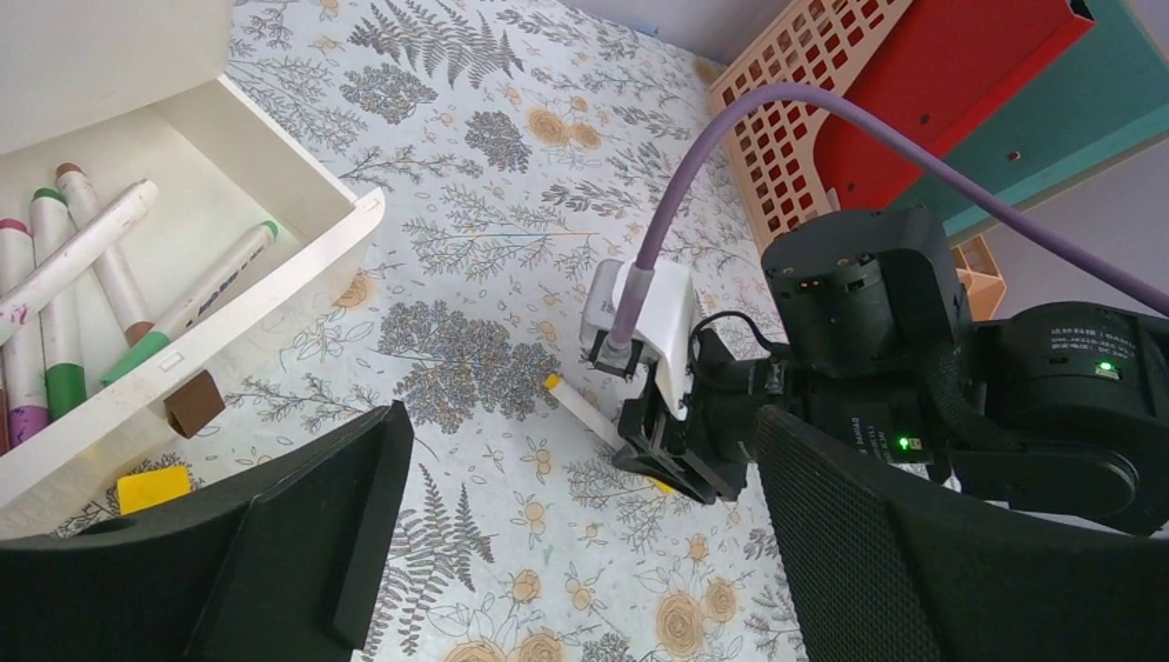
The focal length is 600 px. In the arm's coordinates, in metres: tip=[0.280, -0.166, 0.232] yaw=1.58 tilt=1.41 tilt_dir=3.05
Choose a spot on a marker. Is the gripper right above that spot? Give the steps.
Marker: pixel (237, 255)
Spot straight below the gripper: (365, 544)
Error right in the image: about -0.099 m
Error up in the image: about 0.136 m
Image right, in the arm's axes = (cos(yaw), sin(yaw)) = (cos(1.58), sin(1.58)) = (-0.009, 1.000)
Image up, in the arm's axes = (-sin(yaw), cos(yaw)) = (-1.000, -0.009)
Move = error right * image right + error up * image up = -0.099 * (-0.009, 1.000) + 0.136 * (-1.000, -0.009) = (-0.135, -0.100) m
Goal = tip + move = (0.280, -0.166) + (-0.135, -0.100) = (0.145, -0.266) m
Length of the move = sqrt((-0.135)^2 + (-0.100)^2) = 0.168 m
Lined up (within 0.02 m)? 0.168 >= 0.02, so no
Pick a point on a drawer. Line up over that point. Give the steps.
Drawer: pixel (237, 178)
Spot straight below the gripper: (365, 544)
Error right in the image: about -0.112 m
Error up in the image: about 0.190 m
Image right, in the arm's axes = (cos(yaw), sin(yaw)) = (cos(1.58), sin(1.58)) = (-0.009, 1.000)
Image up, in the arm's axes = (-sin(yaw), cos(yaw)) = (-1.000, -0.009)
Move = error right * image right + error up * image up = -0.112 * (-0.009, 1.000) + 0.190 * (-1.000, -0.009) = (-0.189, -0.114) m
Goal = tip + move = (0.280, -0.166) + (-0.189, -0.114) = (0.091, -0.280) m
Length of the move = sqrt((-0.189)^2 + (-0.114)^2) = 0.221 m
Lined up to begin with (within 0.02 m)? 0.221 >= 0.02, so no
